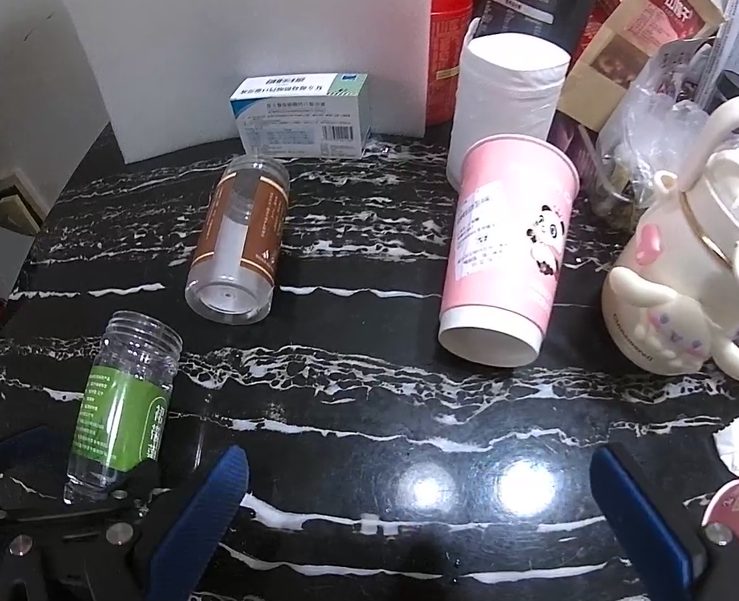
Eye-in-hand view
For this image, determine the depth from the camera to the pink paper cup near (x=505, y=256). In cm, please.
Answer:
22.1 cm
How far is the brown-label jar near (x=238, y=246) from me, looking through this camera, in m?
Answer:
0.255 m
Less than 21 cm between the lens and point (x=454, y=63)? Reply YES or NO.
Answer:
NO
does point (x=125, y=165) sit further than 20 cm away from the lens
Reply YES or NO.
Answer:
YES
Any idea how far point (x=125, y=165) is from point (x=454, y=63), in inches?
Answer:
15.4 in
